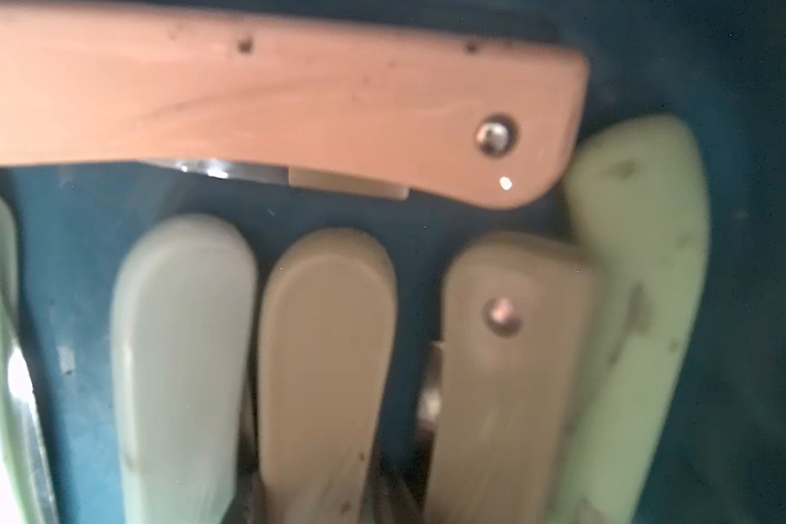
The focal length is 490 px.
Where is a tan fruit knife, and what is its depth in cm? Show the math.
Position in the image: (328, 331)
Edges: (258, 442), (373, 445)
Apparent span = sqrt((373 - 258)**2 + (445 - 442)**2) = 115 px
Actual span ~ 2.0 cm
Depth = focal length * actual span / apparent span = 490 * 2.0 / 115 = 8.5 cm
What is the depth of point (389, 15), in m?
0.072
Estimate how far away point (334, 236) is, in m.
0.079
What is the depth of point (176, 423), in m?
0.082
